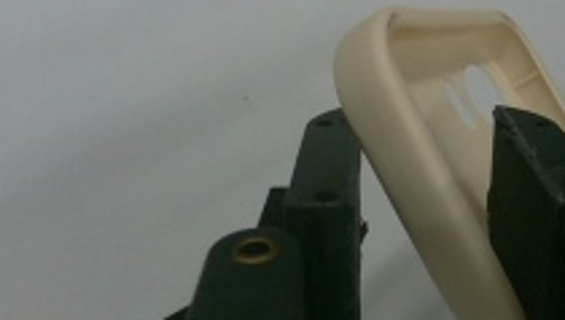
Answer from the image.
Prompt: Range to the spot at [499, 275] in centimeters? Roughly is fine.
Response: Approximately 8 cm

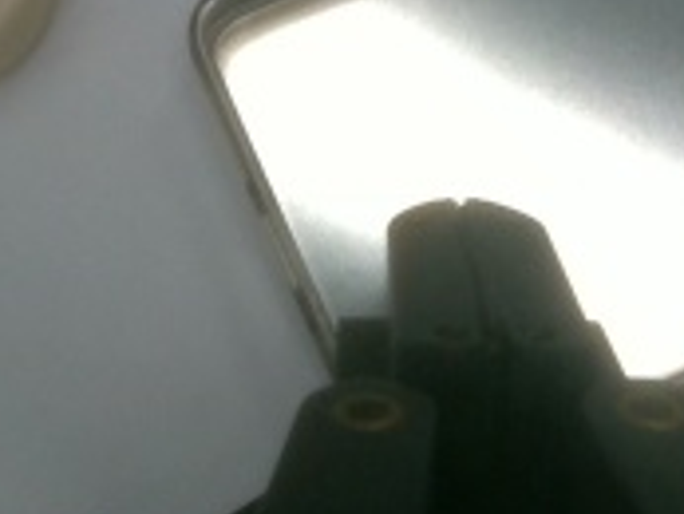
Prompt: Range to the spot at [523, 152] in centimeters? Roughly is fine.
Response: Approximately 13 cm

